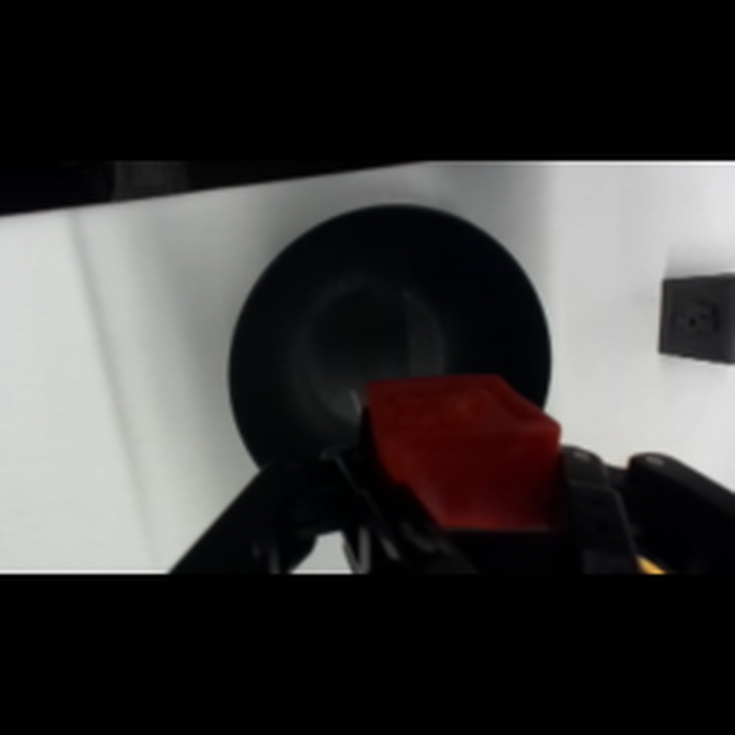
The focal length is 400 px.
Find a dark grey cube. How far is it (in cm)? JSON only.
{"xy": [700, 316], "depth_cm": 27.2}
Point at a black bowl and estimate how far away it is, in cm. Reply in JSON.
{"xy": [329, 336], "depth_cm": 26.3}
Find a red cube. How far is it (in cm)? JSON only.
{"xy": [464, 451], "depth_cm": 10.6}
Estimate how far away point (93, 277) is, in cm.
24.1
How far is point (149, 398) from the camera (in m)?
0.26
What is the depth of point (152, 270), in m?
0.24
